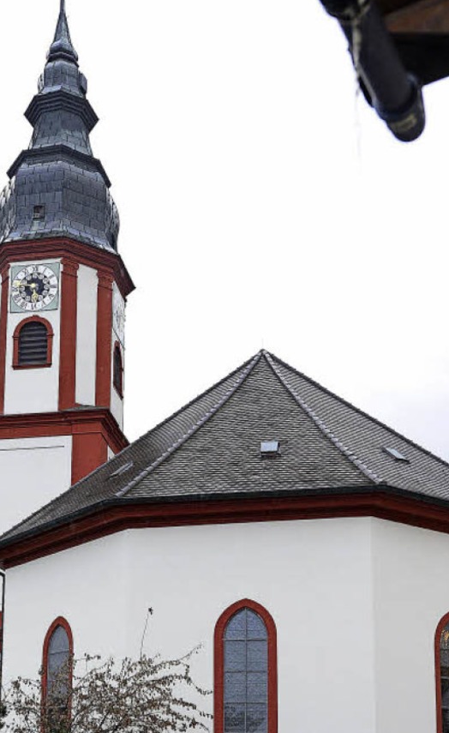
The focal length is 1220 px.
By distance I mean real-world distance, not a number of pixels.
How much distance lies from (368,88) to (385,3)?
0.99ft

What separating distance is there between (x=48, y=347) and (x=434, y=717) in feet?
65.3

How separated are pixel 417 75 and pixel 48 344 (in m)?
32.3

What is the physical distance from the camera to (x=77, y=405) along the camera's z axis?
33800 millimetres

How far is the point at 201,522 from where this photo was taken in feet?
59.1

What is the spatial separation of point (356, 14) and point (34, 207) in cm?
3521

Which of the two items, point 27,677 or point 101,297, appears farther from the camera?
point 101,297

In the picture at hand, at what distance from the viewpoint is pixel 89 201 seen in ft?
123

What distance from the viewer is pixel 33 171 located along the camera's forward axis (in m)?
37.9

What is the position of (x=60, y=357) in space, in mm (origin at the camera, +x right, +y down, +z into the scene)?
(-4641, -242, 34386)

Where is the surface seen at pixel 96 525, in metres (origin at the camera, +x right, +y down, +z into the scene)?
(-1.95, 2.41, 18.50)

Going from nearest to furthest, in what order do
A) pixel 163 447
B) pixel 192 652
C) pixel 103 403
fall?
pixel 192 652
pixel 163 447
pixel 103 403

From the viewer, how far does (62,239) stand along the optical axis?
3556 cm

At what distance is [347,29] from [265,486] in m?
15.4

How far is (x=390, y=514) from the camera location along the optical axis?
17598 millimetres

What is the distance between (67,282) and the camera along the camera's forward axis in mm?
35284

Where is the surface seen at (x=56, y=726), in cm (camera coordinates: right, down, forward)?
(-223, 479, 1621)

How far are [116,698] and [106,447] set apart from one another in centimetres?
1803

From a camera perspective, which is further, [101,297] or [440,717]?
[101,297]

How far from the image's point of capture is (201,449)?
19.5 m

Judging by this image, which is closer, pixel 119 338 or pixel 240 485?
pixel 240 485

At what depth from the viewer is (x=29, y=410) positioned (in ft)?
111

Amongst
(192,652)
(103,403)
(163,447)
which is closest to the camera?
(192,652)
